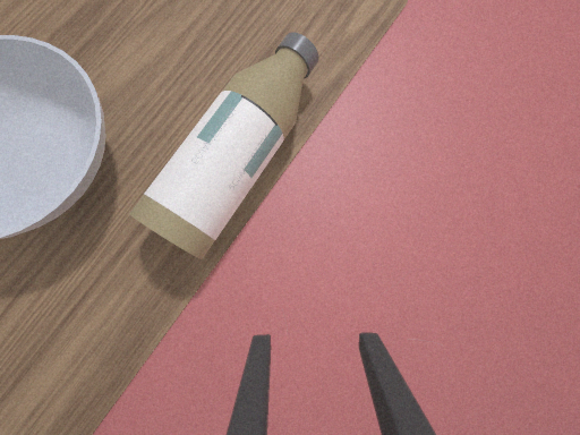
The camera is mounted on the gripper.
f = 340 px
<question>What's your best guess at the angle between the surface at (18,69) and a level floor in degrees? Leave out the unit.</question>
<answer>59</answer>
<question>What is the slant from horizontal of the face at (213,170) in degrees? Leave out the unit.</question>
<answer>19</answer>
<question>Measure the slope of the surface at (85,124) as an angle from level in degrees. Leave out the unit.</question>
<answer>41</answer>
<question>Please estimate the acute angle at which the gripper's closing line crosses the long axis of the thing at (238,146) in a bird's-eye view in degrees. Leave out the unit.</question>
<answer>57</answer>
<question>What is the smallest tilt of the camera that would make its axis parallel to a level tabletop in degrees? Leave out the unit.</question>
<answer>77</answer>
